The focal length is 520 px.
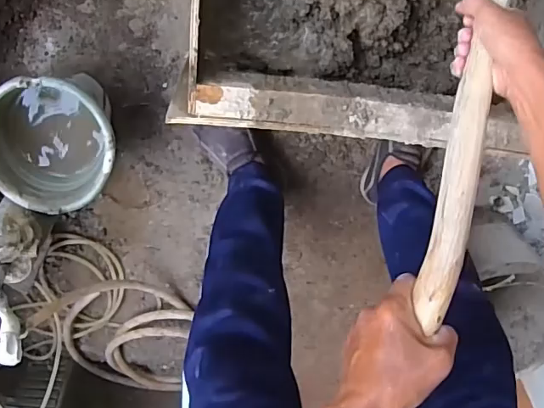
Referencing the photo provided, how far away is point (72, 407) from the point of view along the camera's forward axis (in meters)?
1.205

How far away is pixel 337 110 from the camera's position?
2.014ft

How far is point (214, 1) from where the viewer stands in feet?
2.185

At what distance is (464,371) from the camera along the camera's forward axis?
1.737 feet

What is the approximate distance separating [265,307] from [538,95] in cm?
43.8

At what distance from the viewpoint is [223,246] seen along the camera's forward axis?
77.0 cm

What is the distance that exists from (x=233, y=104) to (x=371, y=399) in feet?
1.225

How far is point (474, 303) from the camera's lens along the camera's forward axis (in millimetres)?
609

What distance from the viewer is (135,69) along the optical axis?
2.889 feet

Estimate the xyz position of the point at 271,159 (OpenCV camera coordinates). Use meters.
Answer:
(-0.001, -0.083, 0.967)

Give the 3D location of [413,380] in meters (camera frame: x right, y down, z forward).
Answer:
(0.109, 0.135, 0.375)

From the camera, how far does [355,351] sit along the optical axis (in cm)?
41.1

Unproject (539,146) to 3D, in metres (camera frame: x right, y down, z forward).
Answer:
(0.228, -0.053, 0.405)

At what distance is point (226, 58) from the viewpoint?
701 mm
